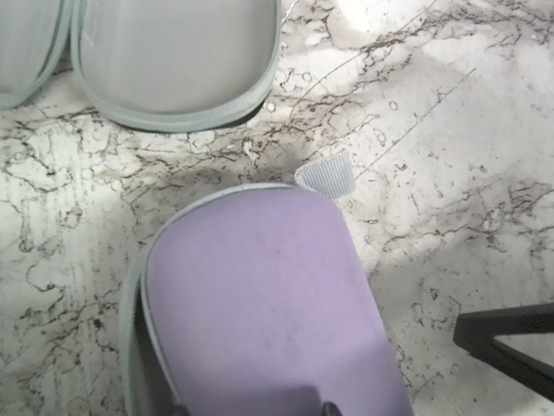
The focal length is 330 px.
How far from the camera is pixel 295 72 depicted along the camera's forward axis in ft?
0.55

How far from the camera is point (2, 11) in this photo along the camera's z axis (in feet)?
0.42

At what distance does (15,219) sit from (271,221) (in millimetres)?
94

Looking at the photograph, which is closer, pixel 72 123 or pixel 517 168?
pixel 72 123

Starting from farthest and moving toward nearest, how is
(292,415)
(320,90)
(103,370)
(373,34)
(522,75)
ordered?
(522,75)
(373,34)
(320,90)
(103,370)
(292,415)

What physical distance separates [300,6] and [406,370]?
0.575ft

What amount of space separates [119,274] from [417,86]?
0.586 feet

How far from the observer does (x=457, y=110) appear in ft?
0.66

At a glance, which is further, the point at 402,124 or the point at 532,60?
the point at 532,60

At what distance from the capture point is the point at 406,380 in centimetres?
14.9

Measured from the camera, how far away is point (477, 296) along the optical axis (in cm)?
17.5

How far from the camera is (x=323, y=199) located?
0.12m

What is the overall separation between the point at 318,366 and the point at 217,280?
0.04m

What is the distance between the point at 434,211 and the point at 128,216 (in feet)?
0.49

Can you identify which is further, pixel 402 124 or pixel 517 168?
pixel 517 168

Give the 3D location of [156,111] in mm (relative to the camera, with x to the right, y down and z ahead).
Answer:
(-51, -37, 135)

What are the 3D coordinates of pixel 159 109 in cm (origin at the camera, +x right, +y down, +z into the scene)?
(-5.0, -3.8, 13.6)

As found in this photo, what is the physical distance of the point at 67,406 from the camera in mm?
103

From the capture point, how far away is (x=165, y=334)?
0.278 ft

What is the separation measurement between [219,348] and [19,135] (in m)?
0.11

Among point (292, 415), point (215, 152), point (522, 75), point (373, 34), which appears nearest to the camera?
point (292, 415)

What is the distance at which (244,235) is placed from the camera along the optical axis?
10.0 cm

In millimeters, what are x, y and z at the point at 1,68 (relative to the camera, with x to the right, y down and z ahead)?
(-108, -51, 122)
